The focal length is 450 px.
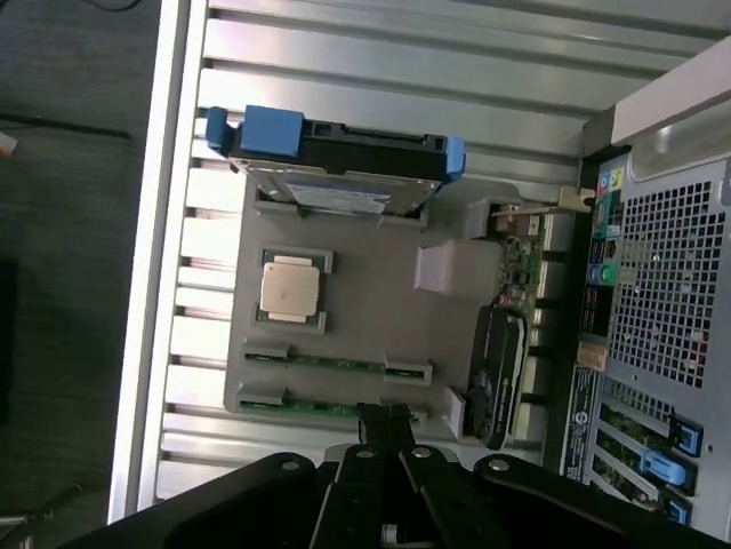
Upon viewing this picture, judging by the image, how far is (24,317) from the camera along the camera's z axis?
1.204 meters

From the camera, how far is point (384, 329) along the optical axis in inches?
14.16

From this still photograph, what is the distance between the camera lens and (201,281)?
0.364 metres

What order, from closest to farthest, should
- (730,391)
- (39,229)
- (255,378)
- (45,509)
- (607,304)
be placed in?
(730,391) → (607,304) → (255,378) → (45,509) → (39,229)

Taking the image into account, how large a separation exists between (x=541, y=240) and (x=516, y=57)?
0.595ft

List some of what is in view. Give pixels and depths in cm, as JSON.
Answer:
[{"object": "computer case", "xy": [674, 286], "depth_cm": 25.7}]

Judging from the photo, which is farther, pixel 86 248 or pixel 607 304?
pixel 86 248

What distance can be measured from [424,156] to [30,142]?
1.393 m

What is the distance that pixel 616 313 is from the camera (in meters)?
0.310

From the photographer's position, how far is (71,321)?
1206mm

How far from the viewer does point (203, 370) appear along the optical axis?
365 millimetres

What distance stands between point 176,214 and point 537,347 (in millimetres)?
315

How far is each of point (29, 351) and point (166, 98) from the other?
118.3cm

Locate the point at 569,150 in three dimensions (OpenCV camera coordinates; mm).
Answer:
(169, -106, 368)

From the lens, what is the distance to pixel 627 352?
296mm

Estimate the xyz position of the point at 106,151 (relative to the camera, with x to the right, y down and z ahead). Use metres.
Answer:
(-0.696, -0.346, 1.203)

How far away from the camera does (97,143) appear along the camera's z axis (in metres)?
1.203

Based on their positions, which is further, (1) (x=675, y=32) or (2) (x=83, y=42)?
(2) (x=83, y=42)
